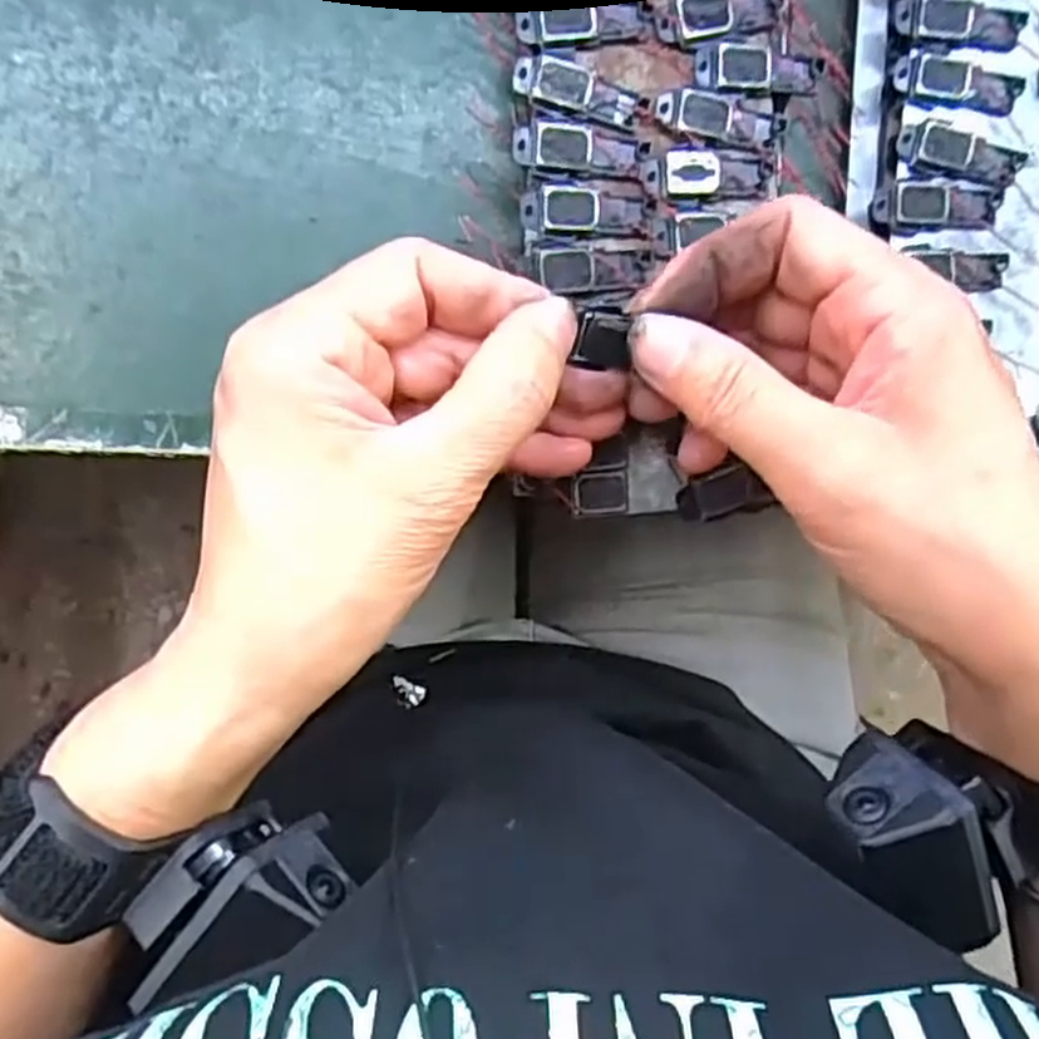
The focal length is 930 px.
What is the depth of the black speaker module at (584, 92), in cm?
27.3
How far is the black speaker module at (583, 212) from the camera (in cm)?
27.5
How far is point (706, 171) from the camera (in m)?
0.277
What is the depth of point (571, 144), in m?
0.272
